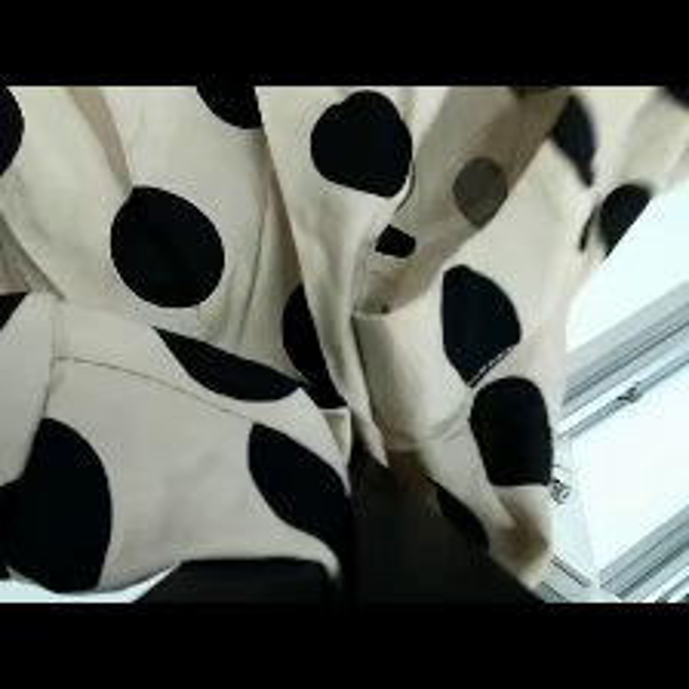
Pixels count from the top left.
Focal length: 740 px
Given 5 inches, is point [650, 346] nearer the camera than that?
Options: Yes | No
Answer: No
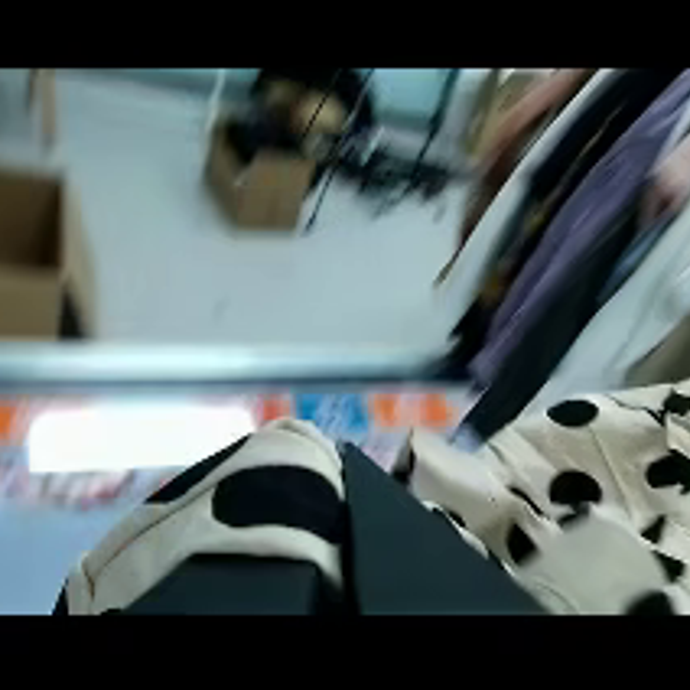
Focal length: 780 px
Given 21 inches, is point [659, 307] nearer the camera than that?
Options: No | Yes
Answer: No
